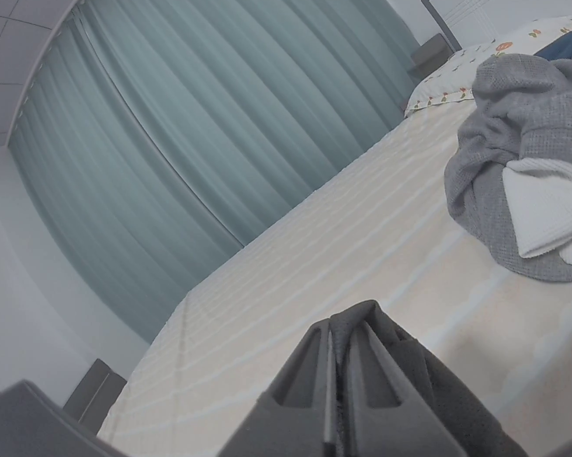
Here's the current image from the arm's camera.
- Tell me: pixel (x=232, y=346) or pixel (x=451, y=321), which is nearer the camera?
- That's pixel (x=451, y=321).
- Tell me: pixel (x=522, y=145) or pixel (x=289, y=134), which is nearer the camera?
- That's pixel (x=522, y=145).
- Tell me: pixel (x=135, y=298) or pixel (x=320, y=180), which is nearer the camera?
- That's pixel (x=320, y=180).
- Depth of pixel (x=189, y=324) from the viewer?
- Roughly 760 millimetres.
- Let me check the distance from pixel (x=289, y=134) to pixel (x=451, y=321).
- Best guess: 1271 millimetres.
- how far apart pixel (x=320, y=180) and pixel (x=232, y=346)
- About 1098 millimetres.
